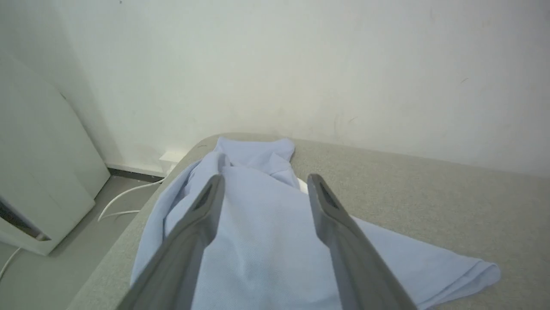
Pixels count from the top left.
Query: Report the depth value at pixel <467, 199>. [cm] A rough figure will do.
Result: around 30 cm
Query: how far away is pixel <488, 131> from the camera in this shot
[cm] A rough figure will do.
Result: around 48 cm
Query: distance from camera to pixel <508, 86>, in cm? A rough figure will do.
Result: around 41 cm
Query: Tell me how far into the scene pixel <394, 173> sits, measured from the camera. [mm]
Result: around 348 mm
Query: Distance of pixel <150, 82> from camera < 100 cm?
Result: yes
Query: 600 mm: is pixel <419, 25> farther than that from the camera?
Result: no
